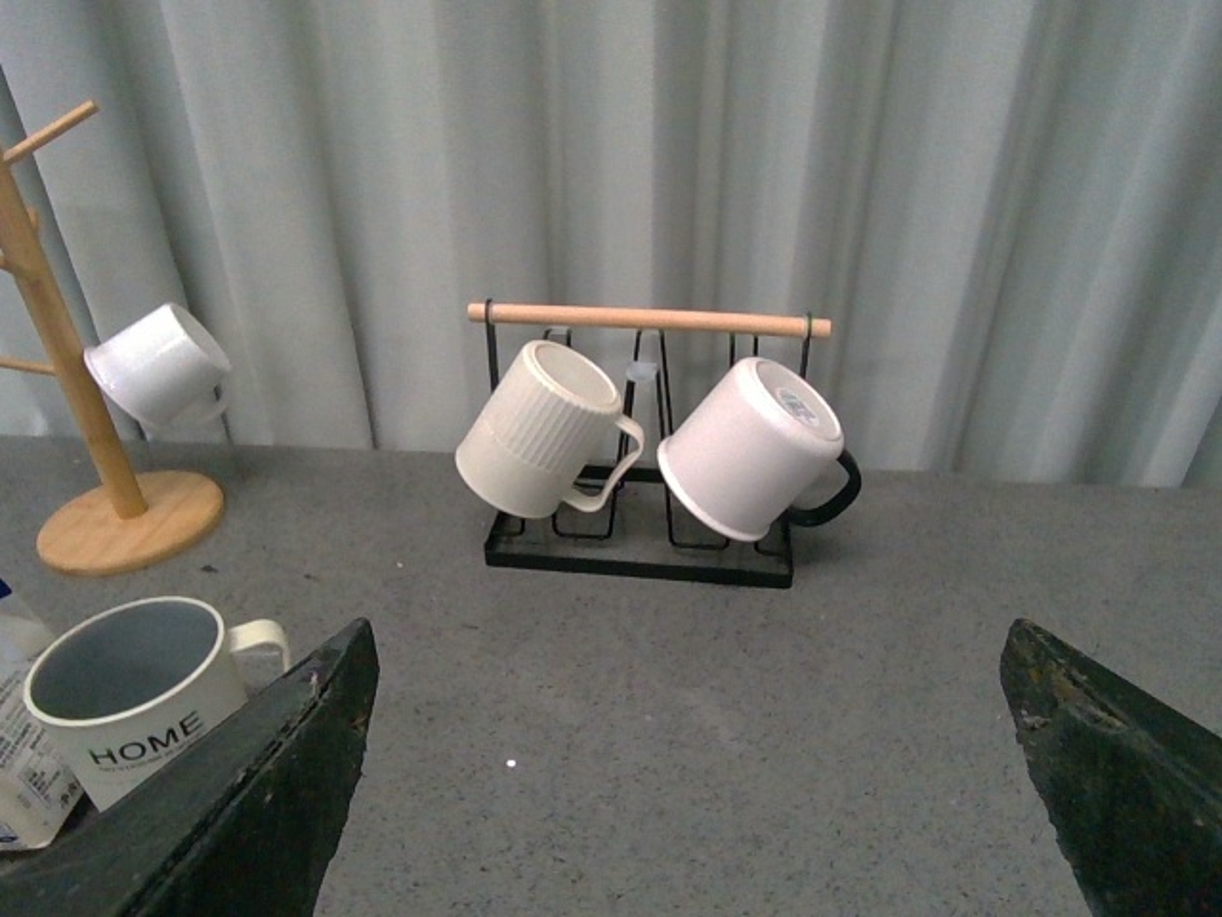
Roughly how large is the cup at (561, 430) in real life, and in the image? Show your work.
Real span: about 11.4 cm
Edges: (508, 513), (601, 370)
Span in the image = sqrt((601 - 508)^2 + (513 - 370)^2) = 171 px
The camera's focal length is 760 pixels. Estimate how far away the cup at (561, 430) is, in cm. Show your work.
Distance from the camera = focal length * real span / span in the image = 760 * 11.4 / 171 = 50.7 cm
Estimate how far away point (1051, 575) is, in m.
0.553
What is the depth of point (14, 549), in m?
0.582
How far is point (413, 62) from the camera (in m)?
0.533
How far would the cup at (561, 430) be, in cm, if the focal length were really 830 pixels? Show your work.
Distance from the camera = focal length * real span / span in the image = 830 * 11.4 / 171 = 55.3 cm
